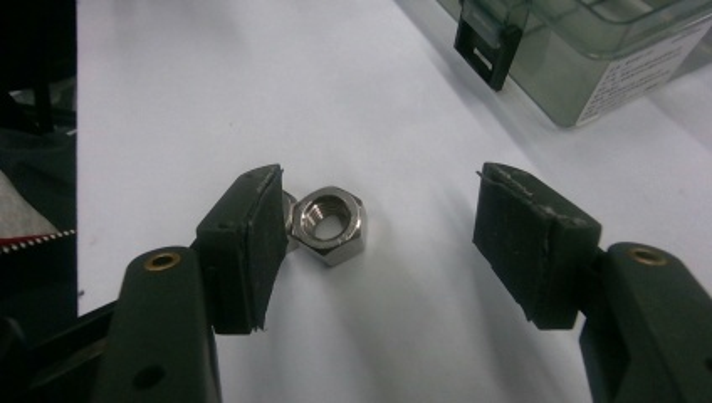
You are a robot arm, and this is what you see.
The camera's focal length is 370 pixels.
Compared with the box located at (602, 49), the nut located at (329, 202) sits to the left in the photo.
For the nut versus the box located at (602, 49) in the camera frame, the vertical direction is down.
